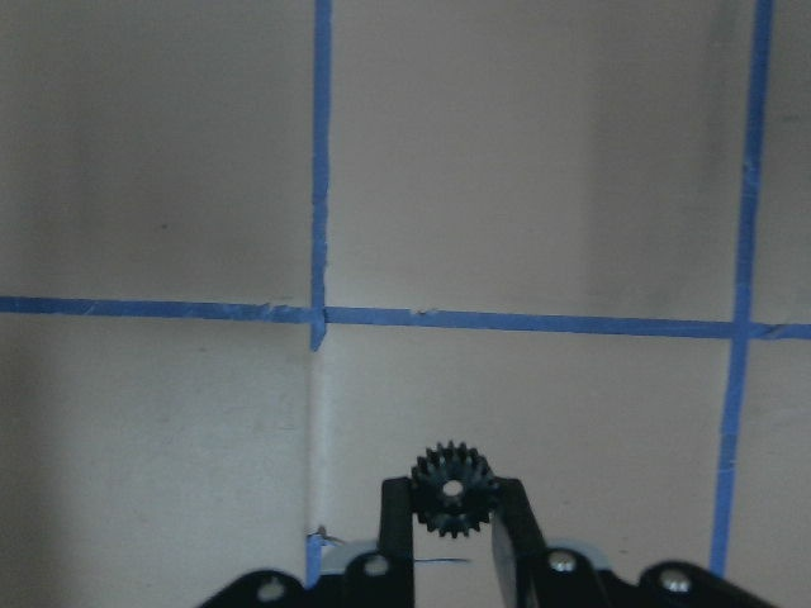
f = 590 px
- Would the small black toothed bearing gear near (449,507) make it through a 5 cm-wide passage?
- yes
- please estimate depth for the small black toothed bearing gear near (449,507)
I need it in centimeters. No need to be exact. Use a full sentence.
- Relative to the camera, the small black toothed bearing gear near (449,507) sits at a depth of 15 cm.
